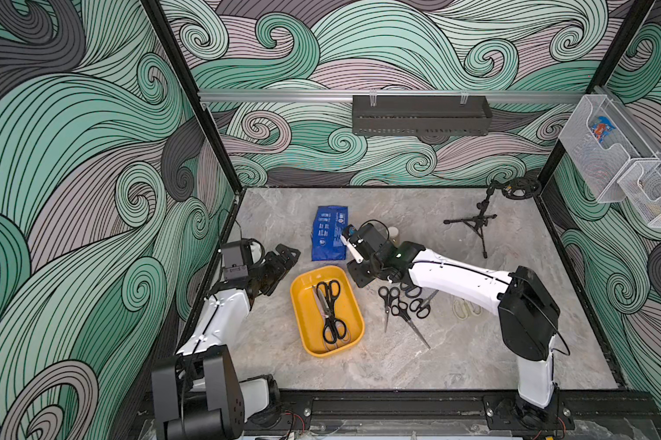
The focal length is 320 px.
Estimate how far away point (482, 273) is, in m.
0.53
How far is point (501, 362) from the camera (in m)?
0.82
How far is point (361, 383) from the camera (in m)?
0.79
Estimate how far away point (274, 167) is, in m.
1.19
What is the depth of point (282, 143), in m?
1.13
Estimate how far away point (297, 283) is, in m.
0.90
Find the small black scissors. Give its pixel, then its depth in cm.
(422, 307), 92.3 cm
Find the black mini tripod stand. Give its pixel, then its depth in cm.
(528, 189), 83.5 cm
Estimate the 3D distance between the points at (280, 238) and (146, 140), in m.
0.47
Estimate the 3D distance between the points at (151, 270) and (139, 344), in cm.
17.5
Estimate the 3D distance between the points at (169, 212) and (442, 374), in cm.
84.7
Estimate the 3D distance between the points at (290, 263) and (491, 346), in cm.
57.7
